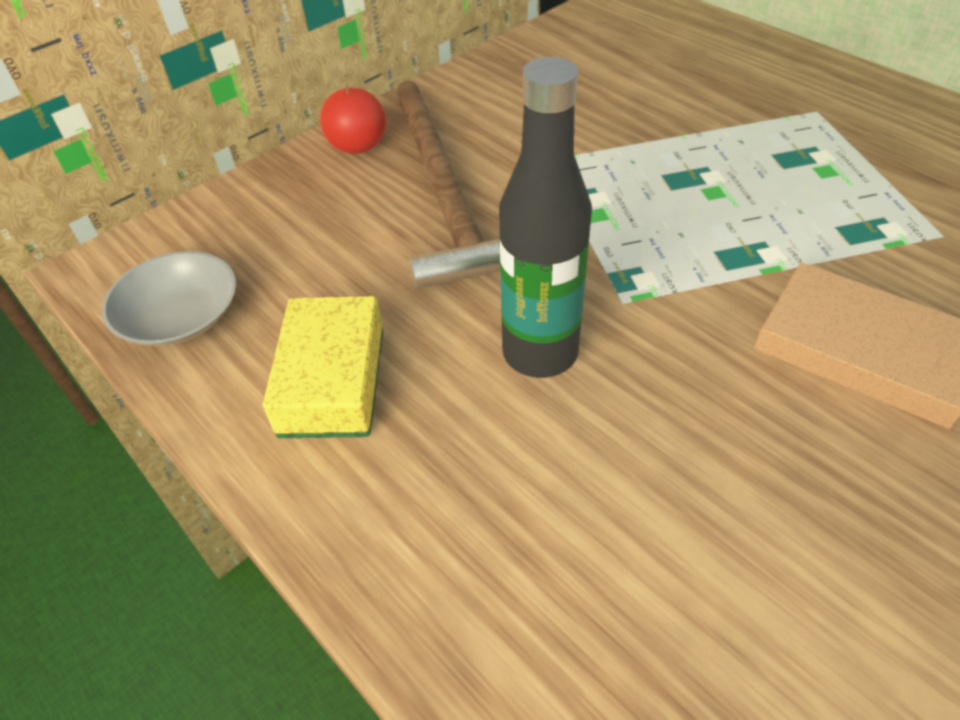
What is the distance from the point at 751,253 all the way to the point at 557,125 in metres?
0.300

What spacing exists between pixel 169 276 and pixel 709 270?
1.515 ft

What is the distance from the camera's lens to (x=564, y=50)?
2.922 feet

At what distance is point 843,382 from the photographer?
0.548 metres

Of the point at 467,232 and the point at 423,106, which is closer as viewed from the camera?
the point at 467,232

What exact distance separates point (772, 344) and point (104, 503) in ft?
4.738

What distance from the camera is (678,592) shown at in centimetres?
45.3

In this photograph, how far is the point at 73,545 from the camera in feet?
4.901

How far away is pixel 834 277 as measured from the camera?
0.591 metres

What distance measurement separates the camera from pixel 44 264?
2.208ft

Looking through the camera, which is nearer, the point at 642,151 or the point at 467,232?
the point at 467,232

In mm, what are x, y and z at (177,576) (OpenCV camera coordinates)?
(-585, 419, 1442)

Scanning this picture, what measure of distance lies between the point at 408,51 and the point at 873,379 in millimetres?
795

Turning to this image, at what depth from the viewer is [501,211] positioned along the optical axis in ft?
1.560

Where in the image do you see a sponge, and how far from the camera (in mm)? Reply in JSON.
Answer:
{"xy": [325, 368], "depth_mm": 528}

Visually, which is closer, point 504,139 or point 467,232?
point 467,232

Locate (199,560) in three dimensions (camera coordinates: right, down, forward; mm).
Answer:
(-550, 393, 1462)

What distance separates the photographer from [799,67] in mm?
845
